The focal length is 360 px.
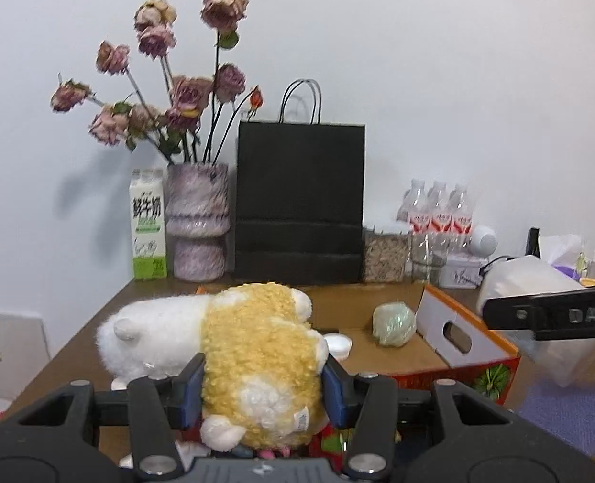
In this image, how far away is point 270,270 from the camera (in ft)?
2.36

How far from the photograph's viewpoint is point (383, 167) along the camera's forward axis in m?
0.81

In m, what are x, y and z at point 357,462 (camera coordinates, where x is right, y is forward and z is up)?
(0.012, 0.058, -0.042)

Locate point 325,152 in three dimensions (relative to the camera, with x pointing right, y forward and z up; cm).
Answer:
(5.8, 69.3, 17.7)

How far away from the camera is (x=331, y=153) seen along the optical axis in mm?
693

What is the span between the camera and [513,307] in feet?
0.53

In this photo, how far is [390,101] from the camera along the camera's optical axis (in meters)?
0.79

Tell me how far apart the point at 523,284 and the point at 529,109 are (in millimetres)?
914

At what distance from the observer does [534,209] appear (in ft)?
2.85

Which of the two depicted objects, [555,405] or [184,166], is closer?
[555,405]

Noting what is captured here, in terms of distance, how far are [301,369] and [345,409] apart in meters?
0.03

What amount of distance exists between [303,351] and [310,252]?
0.59 m

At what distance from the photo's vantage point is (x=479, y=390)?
0.958ft

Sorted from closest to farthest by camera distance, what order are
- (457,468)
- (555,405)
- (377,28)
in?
(457,468)
(555,405)
(377,28)

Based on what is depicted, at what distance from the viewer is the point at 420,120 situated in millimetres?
799

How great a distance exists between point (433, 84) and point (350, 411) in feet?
2.88

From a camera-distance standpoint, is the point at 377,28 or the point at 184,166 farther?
the point at 377,28

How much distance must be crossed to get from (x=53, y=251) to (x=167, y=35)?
632 millimetres

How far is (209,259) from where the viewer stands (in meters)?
0.72

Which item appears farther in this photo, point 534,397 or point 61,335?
point 61,335

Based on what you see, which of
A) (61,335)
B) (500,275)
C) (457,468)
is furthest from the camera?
(61,335)

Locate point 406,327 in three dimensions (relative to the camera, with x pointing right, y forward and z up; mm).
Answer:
(144, 443, -109)

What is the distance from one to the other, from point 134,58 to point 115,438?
80.5 cm
